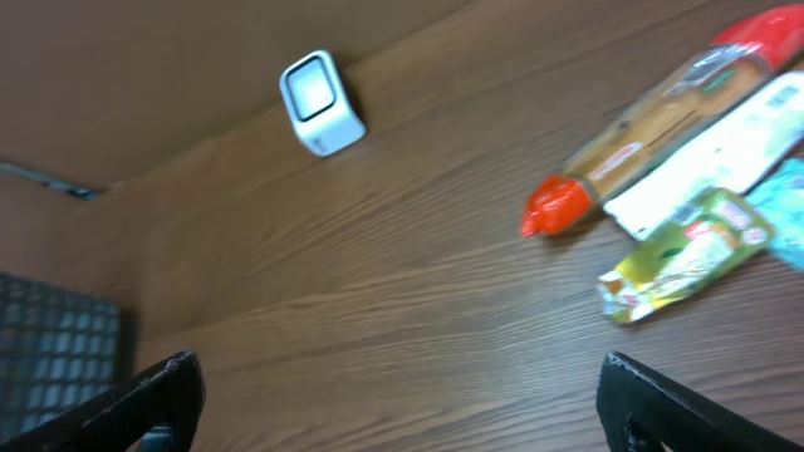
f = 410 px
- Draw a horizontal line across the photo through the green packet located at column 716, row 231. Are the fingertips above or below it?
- below
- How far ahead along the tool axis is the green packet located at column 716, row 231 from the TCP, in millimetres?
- about 216 mm
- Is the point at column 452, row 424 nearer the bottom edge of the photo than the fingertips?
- yes
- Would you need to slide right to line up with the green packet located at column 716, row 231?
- yes
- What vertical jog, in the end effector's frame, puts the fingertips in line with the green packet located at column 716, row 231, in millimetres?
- 66 mm down
